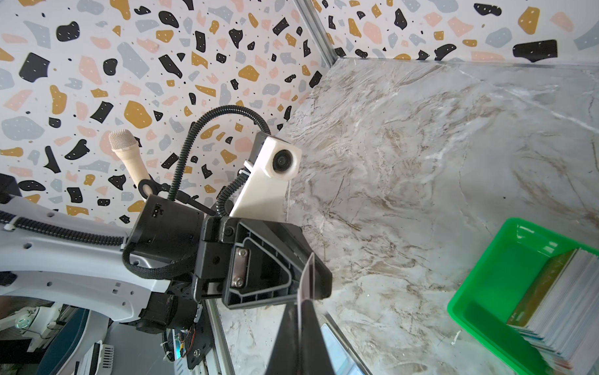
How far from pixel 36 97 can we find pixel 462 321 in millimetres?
848

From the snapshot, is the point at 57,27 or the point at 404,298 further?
the point at 57,27

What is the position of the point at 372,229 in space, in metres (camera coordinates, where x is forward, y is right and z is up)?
(0.382, 0.125, -0.068)

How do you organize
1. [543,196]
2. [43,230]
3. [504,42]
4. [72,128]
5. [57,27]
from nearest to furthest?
1. [43,230]
2. [543,196]
3. [504,42]
4. [57,27]
5. [72,128]

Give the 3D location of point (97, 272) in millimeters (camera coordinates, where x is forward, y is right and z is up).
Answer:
(253, -231, -91)

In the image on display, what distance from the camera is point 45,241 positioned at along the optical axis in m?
0.229

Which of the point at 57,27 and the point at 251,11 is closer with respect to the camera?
the point at 57,27

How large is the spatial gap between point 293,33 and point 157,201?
66.6 centimetres

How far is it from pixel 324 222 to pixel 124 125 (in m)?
0.567

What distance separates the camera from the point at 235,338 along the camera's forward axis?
1.427ft

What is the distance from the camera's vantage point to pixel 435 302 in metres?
0.287

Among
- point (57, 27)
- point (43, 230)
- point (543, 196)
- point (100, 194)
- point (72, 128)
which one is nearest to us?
point (43, 230)

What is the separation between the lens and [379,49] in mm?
604

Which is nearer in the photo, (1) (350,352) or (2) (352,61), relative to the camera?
(1) (350,352)

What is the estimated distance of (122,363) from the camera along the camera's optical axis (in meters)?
0.605

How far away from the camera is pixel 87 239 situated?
0.249 m

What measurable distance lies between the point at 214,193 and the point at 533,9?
0.826 meters

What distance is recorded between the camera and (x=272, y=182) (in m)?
0.208

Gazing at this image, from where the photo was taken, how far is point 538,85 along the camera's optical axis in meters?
0.342

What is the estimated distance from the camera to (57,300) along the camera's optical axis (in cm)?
30.8

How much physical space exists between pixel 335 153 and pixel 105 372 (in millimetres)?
814

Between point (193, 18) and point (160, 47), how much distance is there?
10.9 cm

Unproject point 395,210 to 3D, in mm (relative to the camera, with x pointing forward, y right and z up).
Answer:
(375, 162, -37)
